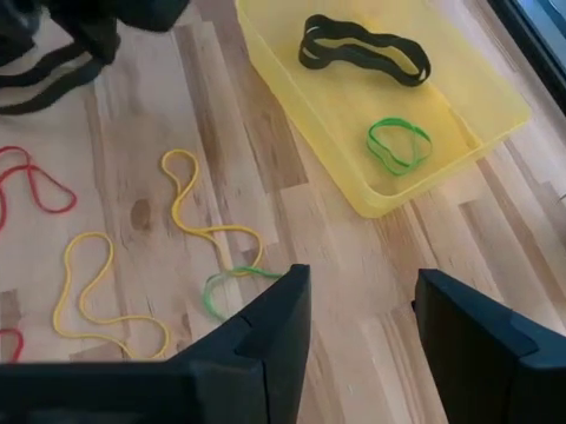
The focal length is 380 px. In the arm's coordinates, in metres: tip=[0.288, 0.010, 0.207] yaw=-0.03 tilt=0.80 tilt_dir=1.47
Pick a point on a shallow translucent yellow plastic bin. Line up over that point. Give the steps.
Shallow translucent yellow plastic bin: at (467, 107)
Where the gripper would land: (323, 351)
Offset right in the picture ≈ 0.152 m
Offset up in the picture ≈ 0.249 m
Picture right, in the arm's axes = (cos(yaw), sin(yaw)) = (cos(-0.03), sin(-0.03)) = (1.000, -0.030)
Picture up, in the arm's axes = (-sin(yaw), cos(yaw)) = (0.030, 1.000)
Move = offset right × picture right + offset up × picture up = 0.152 × (1.000, -0.030) + 0.249 × (0.030, 1.000) = (0.159, 0.244) m
Target = tip + move = (0.288, 0.010) + (0.159, 0.244) = (0.447, 0.254) m
Length of the move = √(0.159² + 0.244²) = 0.291 m
Lined up before moving (within 0.02 m)? 0.291 ≥ 0.02, so no
